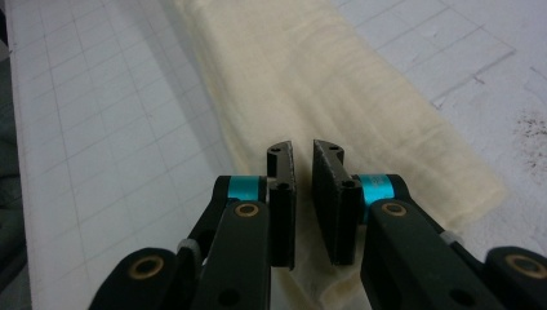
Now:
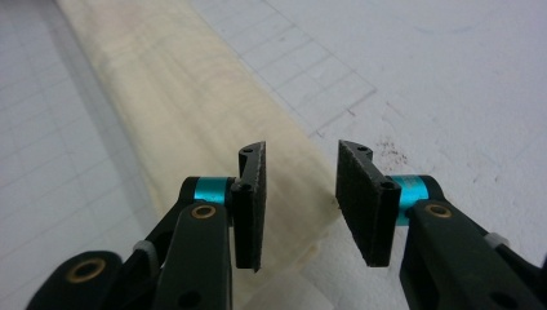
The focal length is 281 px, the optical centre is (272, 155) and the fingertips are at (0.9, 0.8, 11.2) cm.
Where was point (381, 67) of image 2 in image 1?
[520, 23]
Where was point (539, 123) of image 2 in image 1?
out of view
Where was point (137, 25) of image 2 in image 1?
out of view
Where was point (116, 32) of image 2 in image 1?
out of view
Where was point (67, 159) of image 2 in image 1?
[146, 122]
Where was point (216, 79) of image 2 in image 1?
[317, 35]
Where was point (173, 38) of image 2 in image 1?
out of view
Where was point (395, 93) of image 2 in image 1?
[543, 56]
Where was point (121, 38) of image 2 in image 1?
out of view
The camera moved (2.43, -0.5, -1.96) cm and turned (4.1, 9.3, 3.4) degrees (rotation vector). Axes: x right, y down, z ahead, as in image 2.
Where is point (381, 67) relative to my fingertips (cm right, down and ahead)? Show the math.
Same point in image 1: (520, 23)
Lens distortion: small
Corrected for the turn = (520, 23) rotated by (-4.1, -9.3, -3.4) degrees = (437, 49)
Shift in x = 437 - 381 = 56 px
Pixels from centre = 437 - 272 = 165 px
Depth = (focal length * move right - pixels from centre * move ahead) / shift = (281 * 2.43 - 165 * (-1.96)) / 56 = (682.83 - (-323.4)) / 56 = 1006.23 / 56 = 18.0 cm
Right of the camera = (x - centre x) * depth / focal length = (381 - 272) * 18.0 / 281 = 7.0 cm
Down from the camera = (y - centre y) * depth / focal length = (67 - 155) * 18.0 / 281 = -5.6 cm
Offset = (right, down, depth) - fingertips = (7.0, -5.6, 18.0) - (0.9, 0.8, 11.2) = (6.1, -6.4, 6.8) cm
Would the fingertips close on that exact spot? no
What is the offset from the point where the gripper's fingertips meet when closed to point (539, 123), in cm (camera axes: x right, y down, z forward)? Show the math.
Same point in image 1: out of view, so can't triangulate
Estimated depth ≈ 14.8 cm
Right of the camera = (x - centre x) * depth / focal length = (539 - 272) * 14.8 / 281 = 14.1 cm
Down from the camera = (y - centre y) * depth / focal length = (123 - 155) * 14.8 / 281 = -1.7 cm
Offset = (right, down, depth) - fingertips = (14.1, -1.7, 14.8) - (0.9, 0.8, 11.2) = (13.2, -2.5, 3.6) cm
Would the fingertips close on that exact spot? no
